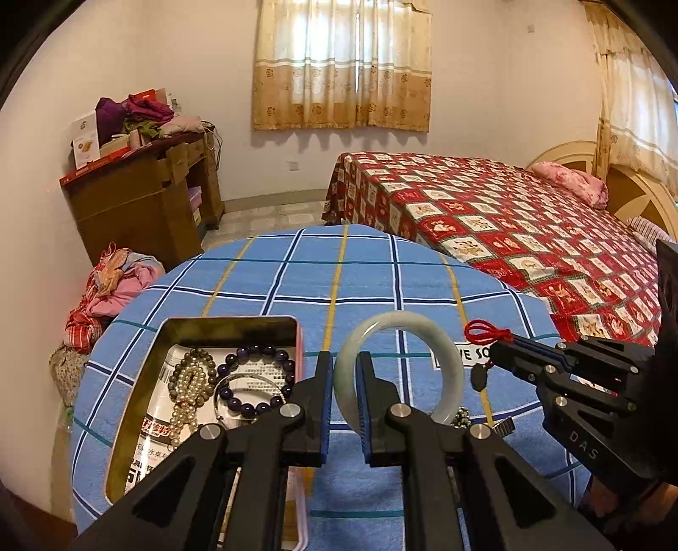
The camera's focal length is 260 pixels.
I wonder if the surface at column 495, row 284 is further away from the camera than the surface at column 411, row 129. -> no
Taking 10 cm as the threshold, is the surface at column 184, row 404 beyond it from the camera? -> yes
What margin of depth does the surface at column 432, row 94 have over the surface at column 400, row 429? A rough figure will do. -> ~165 cm
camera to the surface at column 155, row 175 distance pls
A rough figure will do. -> ~79 cm
